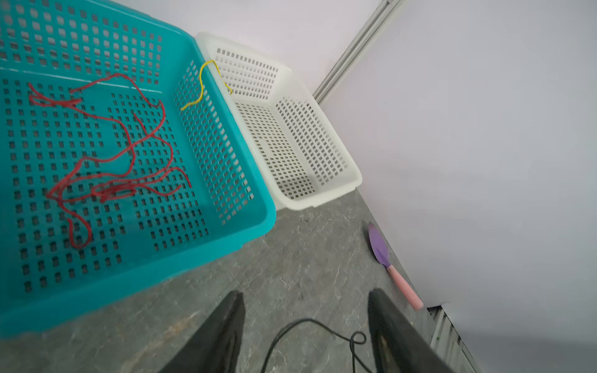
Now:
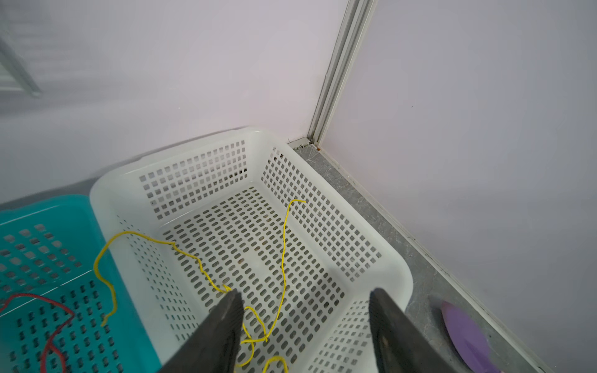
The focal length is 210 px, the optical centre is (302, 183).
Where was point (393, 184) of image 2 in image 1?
[358, 153]
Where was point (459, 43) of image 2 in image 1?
[421, 72]
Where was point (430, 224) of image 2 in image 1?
[373, 185]
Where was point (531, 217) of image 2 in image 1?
[429, 185]
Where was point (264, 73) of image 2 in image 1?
[305, 35]
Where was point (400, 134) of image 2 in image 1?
[373, 118]
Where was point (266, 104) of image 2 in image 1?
[295, 58]
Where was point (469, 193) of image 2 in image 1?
[402, 166]
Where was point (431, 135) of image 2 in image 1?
[391, 124]
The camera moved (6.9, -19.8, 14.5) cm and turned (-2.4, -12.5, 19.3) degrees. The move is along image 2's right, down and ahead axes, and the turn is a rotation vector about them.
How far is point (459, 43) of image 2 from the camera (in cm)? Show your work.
Same point in image 1: (421, 72)
Lens distortion: small, but non-square pixels can throw off triangulation
Depth ~ 31.7 cm
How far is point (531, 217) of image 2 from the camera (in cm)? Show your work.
Same point in image 1: (429, 185)
Lens distortion: small
Without the rotation = (429, 185) rotated by (2.4, 12.5, -19.3) degrees = (493, 117)
Parallax in y = 117 - 217 = -100 px
Pixels from centre = 117 - 183 = -66 px
Depth = (focal length * move down - pixels from centre * move ahead) / parallax = (210 * (-19.8) - (-66) * 14.5) / (-100) = (-4158 - (-957)) / (-100) = -3201 / (-100) = 32.0 cm
